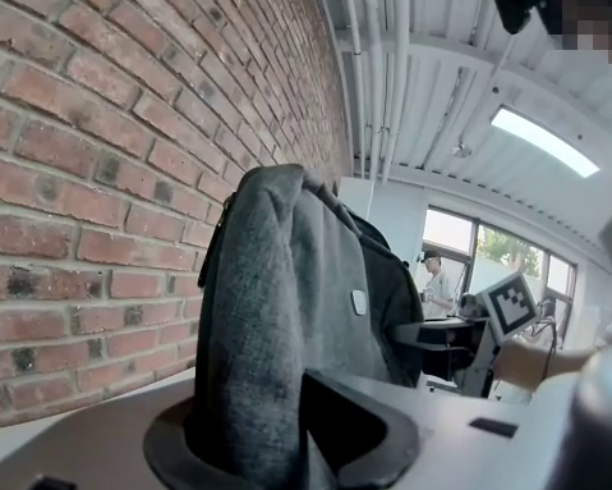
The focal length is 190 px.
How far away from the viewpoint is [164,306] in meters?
0.322

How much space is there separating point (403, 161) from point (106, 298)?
130.40 inches

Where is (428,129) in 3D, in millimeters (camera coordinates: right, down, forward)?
(1421, -1342, 1958)

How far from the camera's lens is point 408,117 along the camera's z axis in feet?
6.168

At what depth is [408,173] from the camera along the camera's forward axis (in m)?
2.734

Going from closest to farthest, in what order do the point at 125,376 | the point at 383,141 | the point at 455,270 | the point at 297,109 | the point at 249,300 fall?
the point at 249,300, the point at 125,376, the point at 297,109, the point at 383,141, the point at 455,270

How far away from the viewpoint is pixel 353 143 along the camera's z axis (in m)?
2.310

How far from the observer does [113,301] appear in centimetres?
21.5

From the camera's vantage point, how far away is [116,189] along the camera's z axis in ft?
0.686

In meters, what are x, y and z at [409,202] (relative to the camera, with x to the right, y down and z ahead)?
(1.520, -0.641, 2.743)

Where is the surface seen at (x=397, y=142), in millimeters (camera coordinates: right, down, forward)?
(1200, -1334, 2339)

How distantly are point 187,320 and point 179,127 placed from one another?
1.389 feet

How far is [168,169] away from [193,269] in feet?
0.728

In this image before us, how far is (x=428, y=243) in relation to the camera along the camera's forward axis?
111.57 inches

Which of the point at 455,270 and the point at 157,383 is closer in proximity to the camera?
the point at 157,383

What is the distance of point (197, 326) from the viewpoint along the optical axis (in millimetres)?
425

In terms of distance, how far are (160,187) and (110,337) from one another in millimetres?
283

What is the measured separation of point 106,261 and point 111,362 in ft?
0.635

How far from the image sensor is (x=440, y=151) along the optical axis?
2176 mm

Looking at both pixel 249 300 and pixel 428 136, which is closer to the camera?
pixel 249 300

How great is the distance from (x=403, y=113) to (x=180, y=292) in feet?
8.269

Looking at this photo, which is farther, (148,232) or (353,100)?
(353,100)

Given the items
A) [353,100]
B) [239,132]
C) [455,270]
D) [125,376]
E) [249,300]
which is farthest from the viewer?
[455,270]
